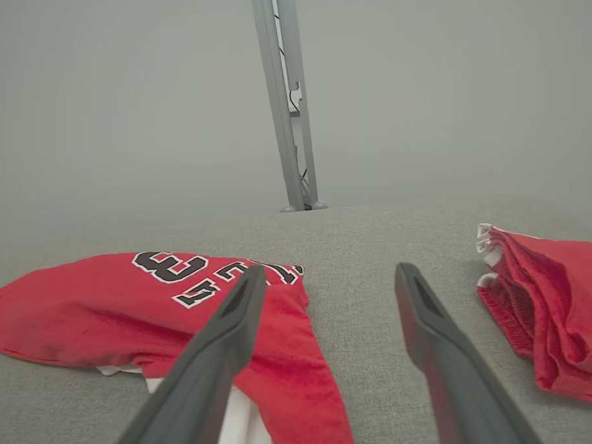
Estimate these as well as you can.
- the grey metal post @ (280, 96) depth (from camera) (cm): 66.9
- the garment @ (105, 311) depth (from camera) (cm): 24.1
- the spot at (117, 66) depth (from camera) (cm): 66.1
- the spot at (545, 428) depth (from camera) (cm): 16.6
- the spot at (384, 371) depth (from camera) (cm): 21.2
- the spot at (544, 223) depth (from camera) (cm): 35.6
